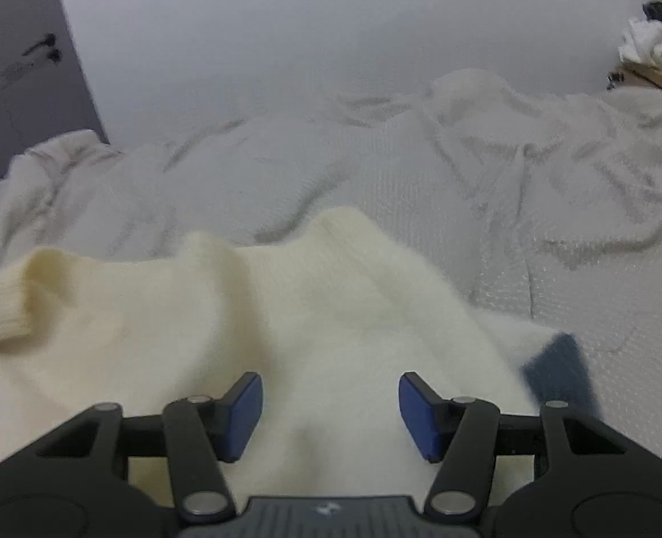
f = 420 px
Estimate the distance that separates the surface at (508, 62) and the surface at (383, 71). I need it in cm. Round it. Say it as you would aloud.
thirty-one centimetres
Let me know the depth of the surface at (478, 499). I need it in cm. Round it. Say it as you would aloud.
six centimetres
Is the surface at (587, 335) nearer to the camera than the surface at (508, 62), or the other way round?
the surface at (587, 335)
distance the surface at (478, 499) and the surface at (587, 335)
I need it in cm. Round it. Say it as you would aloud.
nineteen centimetres
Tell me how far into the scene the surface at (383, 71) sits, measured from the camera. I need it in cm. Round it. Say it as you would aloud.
ninety-nine centimetres
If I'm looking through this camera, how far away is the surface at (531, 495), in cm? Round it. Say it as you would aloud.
five centimetres
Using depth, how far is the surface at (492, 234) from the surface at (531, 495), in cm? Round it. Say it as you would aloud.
twenty-seven centimetres
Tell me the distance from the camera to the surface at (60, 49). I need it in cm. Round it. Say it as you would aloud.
one hundred nine centimetres
